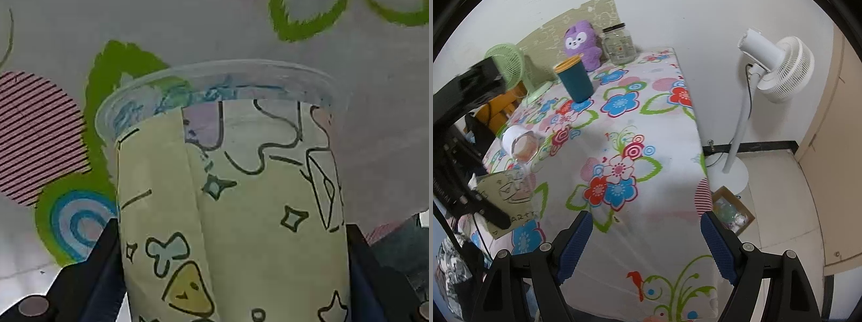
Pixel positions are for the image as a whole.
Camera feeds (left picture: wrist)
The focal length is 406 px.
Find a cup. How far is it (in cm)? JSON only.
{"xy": [235, 224], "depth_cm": 8.4}
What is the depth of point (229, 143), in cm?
8.9
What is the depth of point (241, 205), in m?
0.085
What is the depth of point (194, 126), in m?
0.090
